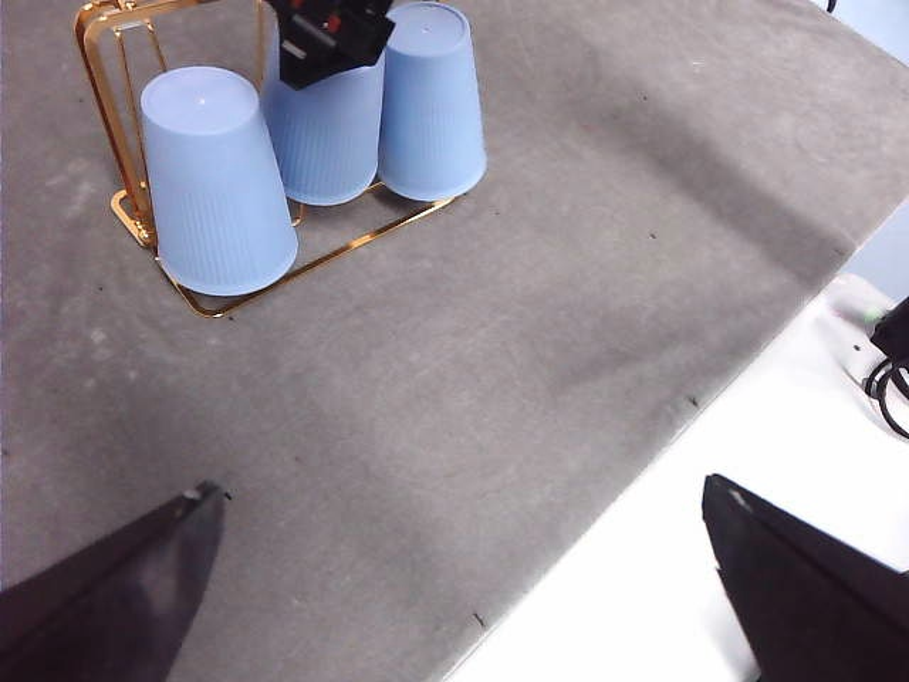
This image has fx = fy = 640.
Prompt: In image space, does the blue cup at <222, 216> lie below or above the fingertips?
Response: above

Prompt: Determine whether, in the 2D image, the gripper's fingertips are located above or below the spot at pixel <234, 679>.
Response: above

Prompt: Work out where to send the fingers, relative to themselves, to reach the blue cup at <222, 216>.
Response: left 13.1 cm, then up 1.2 cm, then forward 24.3 cm

